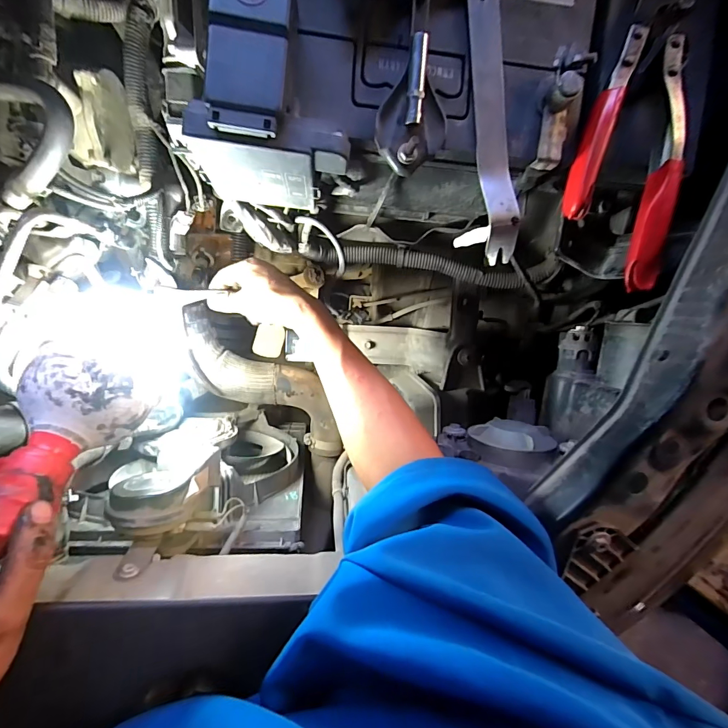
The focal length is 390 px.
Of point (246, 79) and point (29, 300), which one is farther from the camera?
point (29, 300)

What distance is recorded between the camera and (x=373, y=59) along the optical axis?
10.42 inches

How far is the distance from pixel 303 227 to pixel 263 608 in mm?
356

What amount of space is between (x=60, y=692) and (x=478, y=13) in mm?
520

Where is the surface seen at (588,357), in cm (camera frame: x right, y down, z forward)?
(21.6, -0.7, 38.1)

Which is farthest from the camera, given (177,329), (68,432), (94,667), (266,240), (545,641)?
(177,329)

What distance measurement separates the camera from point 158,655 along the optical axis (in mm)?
257

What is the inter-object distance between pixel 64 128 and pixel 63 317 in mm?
169

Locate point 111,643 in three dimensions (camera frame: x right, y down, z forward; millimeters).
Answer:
(-160, 177, 249)

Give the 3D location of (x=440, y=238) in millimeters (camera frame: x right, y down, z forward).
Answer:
(99, -162, 511)

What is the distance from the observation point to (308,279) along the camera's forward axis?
627mm

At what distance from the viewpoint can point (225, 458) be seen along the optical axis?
578 millimetres

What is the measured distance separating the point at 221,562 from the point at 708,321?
0.410 metres

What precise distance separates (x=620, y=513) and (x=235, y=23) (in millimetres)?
390

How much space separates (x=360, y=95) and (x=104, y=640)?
388 millimetres

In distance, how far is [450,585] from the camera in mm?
226

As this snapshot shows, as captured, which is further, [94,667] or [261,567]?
[261,567]

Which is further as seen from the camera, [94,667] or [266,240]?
[266,240]

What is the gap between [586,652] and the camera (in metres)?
0.200

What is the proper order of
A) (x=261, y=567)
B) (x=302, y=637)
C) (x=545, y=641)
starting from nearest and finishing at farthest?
1. (x=545, y=641)
2. (x=302, y=637)
3. (x=261, y=567)

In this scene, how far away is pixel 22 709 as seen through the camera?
25.0 cm

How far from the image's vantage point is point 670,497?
286mm

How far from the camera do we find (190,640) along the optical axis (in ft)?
0.839
